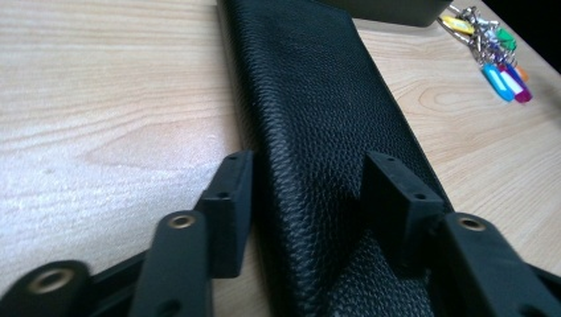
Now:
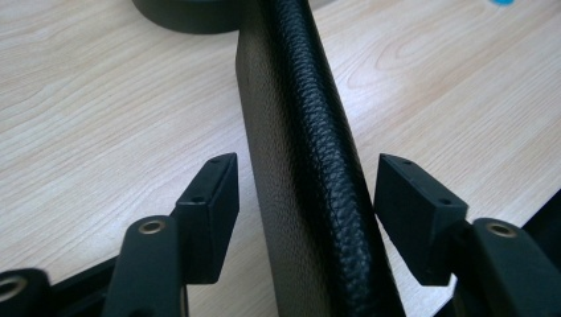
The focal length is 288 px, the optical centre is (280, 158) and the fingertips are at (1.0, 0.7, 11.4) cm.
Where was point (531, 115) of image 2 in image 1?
[542, 196]
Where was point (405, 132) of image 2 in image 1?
[450, 171]
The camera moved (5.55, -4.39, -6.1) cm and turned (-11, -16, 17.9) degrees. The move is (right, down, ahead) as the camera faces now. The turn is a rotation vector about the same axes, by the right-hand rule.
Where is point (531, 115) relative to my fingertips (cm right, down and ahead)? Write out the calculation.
In image 1: (542, 196)
Lens distortion: small
With the camera's turn undone = (542, 196) rotated by (11, 16, -17.9) degrees = (745, 10)
Shift in x = 745 - 531 = 214 px
Pixels from centre = 745 - 280 = 465 px
Depth = (focal length × move right - pixels from centre × move ahead) / shift = (288 × 5.55 - 465 × (-6.1)) / 214 = (1598.4 - (-2836.5)) / 214 = 4434.9 / 214 = 20.7 cm
Right of the camera ≈ 18.2 cm
Down from the camera ≈ -3.2 cm
Offset = (right, down, depth) - fingertips = (18.2, -3.2, 20.7) - (1.0, 0.7, 11.4) = (17.2, -3.9, 9.3) cm
Between the fingers? no
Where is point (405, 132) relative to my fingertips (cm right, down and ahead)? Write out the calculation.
In image 1: (450, 171)
Lens distortion: small
With the camera's turn undone = (450, 171) rotated by (11, 16, -17.9) degrees = (576, 28)
Shift in x = 576 - 405 = 171 px
Pixels from centre = 576 - 280 = 296 px
Depth = (focal length × move right - pixels from centre × move ahead) / shift = (288 × 5.55 - 296 × (-6.1)) / 171 = (1598.4 - (-1805.6)) / 171 = 3404 / 171 = 19.9 cm
Right of the camera = (x - centre x) × depth / focal length = (405 - 280) × 19.9 / 288 = 8.6 cm
Down from the camera = (y - centre y) × depth / focal length = (132 - 158) × 19.9 / 288 = -1.8 cm
Offset = (right, down, depth) - fingertips = (8.6, -1.8, 19.9) - (1.0, 0.7, 11.4) = (7.6, -2.5, 8.5) cm
Between the fingers? no
